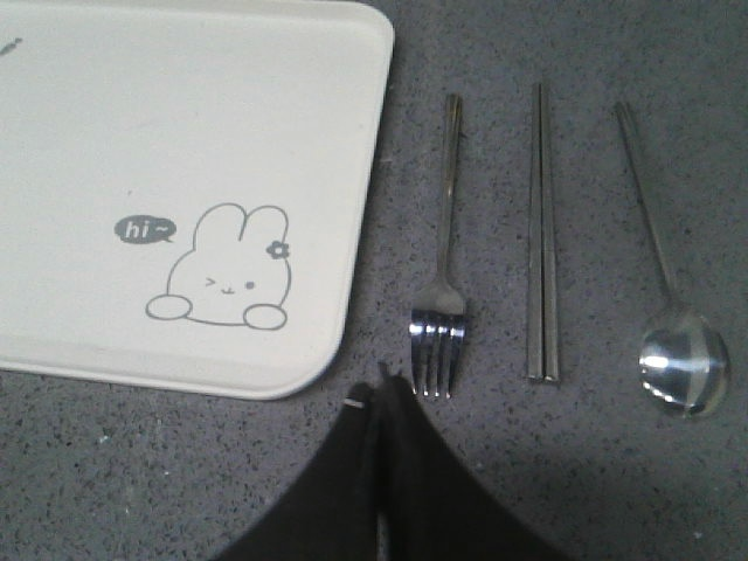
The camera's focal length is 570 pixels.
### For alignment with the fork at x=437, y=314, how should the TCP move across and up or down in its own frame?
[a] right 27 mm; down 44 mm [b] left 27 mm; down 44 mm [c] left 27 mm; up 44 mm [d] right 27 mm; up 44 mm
a

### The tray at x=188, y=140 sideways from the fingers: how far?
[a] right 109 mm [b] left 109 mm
b

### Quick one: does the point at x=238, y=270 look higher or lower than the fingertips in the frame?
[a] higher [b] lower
a

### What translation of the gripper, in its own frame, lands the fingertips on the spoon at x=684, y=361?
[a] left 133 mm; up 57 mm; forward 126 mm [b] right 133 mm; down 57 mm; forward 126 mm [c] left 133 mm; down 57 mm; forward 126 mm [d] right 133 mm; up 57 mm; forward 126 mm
b

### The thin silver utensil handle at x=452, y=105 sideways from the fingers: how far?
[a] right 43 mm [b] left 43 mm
a

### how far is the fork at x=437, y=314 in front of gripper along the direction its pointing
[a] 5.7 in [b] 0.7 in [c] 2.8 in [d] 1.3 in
a

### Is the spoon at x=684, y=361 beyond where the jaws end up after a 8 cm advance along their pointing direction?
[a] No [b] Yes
b

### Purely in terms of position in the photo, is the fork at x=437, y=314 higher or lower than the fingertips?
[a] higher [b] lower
a

